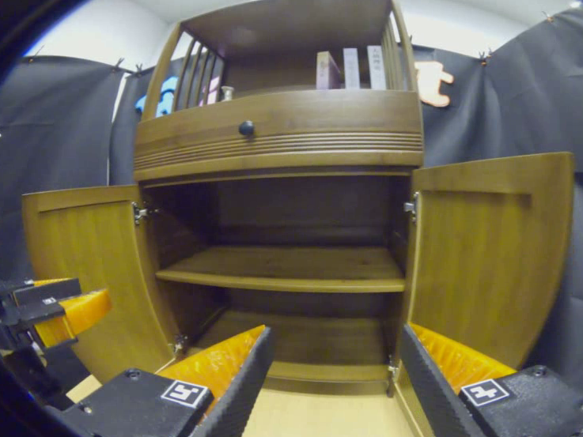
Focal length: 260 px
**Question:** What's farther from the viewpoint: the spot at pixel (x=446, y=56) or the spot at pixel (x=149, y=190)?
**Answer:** The spot at pixel (x=446, y=56).

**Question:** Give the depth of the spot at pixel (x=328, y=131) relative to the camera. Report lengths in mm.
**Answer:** 372 mm.

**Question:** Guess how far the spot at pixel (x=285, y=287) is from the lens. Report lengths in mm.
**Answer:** 435 mm.

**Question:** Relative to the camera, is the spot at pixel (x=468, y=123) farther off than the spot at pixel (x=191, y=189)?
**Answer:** Yes.

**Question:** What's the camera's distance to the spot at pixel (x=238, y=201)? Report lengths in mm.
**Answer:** 790 mm.

